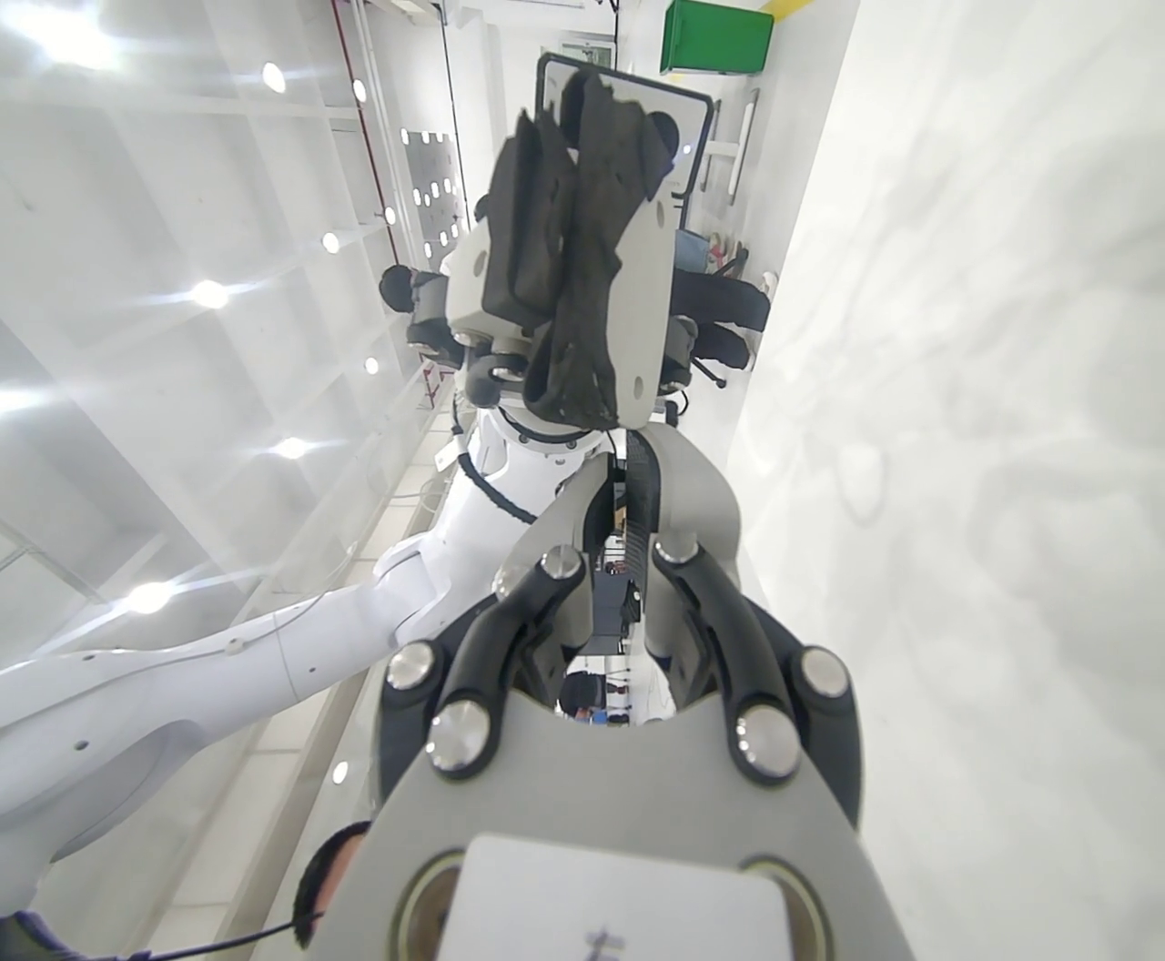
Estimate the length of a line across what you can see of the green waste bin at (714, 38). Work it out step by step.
Physical size ≈ 47.2 cm
Edge pixels: (664, 34), (768, 45)
Size in pixels = √((768 − 664)² + (45 − 34)²) = 105 px
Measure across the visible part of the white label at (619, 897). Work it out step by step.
Physical size ≈ 3.7 cm
Edge pixels: (455, 897), (782, 897)
Size in pixels = 782 − 455 = 327 px
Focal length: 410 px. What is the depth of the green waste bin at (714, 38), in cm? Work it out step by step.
Distance from the camera = focal length × physical size ÷ size in pixels = 410 × 47.2 ÷ 105 = 184.3 cm
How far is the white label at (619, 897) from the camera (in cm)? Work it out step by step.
Distance from the camera = focal length × physical size ÷ size in pixels = 410 × 3.7 ÷ 327 = 4.6 cm
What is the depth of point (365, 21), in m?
4.703
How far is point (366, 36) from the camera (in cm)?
472.9
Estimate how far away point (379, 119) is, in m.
5.034
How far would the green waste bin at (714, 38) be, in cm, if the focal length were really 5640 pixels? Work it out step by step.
Distance from the camera = focal length × physical size ÷ size in pixels = 5640 × 47.2 ÷ 105 = 2535.3 cm
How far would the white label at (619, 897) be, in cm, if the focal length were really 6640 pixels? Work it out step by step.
Distance from the camera = focal length × physical size ÷ size in pixels = 6640 × 3.7 ÷ 327 = 75.1 cm
